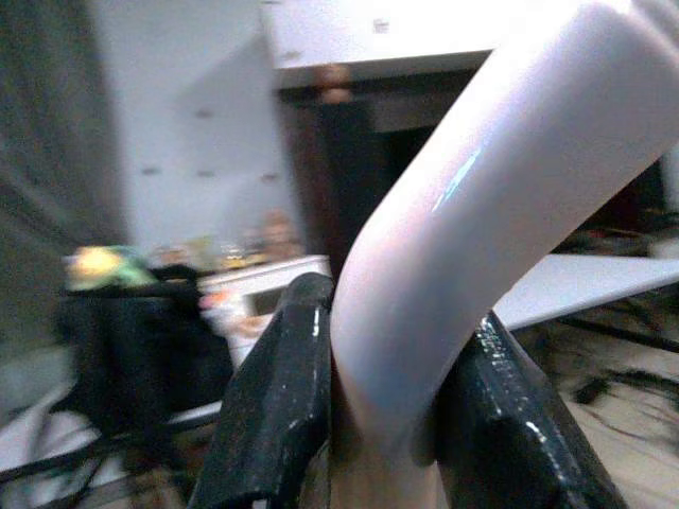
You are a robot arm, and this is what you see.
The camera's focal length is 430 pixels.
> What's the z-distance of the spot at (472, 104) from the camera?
Around 6 centimetres.
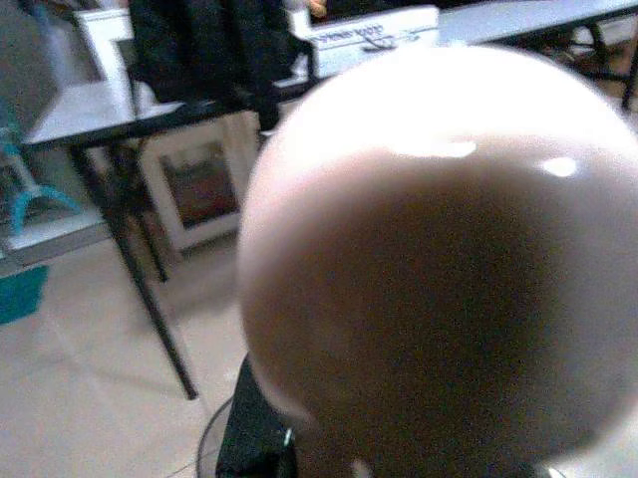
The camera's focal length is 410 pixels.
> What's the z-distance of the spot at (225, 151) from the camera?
Around 132 centimetres.
